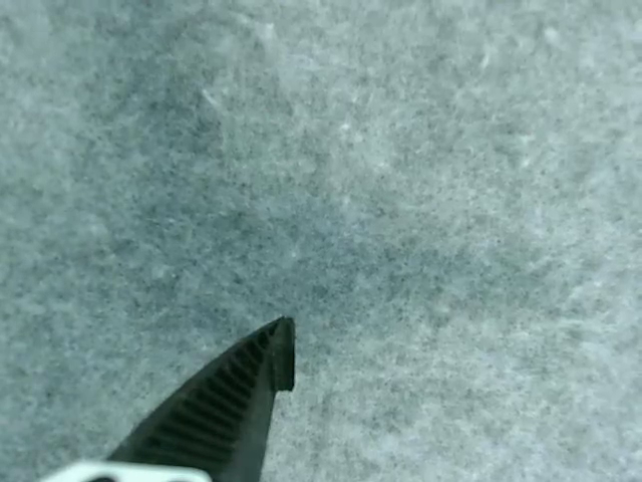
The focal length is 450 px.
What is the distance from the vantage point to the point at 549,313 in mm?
140

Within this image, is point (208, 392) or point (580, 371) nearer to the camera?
point (208, 392)

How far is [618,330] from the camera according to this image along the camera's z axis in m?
0.14

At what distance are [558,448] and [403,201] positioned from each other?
0.09 m

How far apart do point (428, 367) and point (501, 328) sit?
0.99 inches

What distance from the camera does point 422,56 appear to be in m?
0.14

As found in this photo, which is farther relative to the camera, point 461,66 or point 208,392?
point 461,66

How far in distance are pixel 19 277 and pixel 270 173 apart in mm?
84

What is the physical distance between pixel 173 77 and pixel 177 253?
56mm

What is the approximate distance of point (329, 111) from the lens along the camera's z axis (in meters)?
0.14

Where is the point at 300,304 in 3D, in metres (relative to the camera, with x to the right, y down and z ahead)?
(-0.010, 0.020, 0.140)

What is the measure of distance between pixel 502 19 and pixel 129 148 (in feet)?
0.41

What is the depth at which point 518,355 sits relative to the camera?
140 millimetres

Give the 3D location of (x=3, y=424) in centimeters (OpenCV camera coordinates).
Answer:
(-10.1, 5.6, 13.8)

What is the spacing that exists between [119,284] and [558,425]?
0.14 m

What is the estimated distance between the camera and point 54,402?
138 mm

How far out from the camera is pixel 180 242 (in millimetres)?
141

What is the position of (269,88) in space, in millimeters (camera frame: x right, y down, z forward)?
(-20, -48, 143)

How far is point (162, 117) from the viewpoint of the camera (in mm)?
143

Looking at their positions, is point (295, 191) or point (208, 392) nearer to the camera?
point (208, 392)

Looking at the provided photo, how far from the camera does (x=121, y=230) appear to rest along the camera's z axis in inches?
5.55
